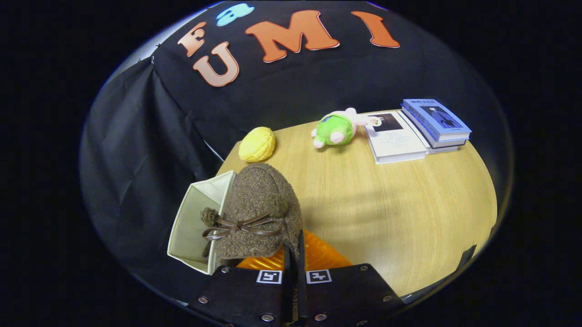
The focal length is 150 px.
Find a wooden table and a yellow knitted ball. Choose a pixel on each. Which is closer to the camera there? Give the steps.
Wooden table: pixel (400, 204), depth ≈ 27.2 cm
Yellow knitted ball: pixel (257, 144), depth ≈ 54.8 cm
Compare the depths: 27.2 < 54.8
Closer: wooden table
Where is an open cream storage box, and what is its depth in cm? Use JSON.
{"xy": [191, 227], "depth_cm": 31.1}
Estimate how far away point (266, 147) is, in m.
0.560
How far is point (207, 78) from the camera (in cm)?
60.5
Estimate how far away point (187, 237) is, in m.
0.281
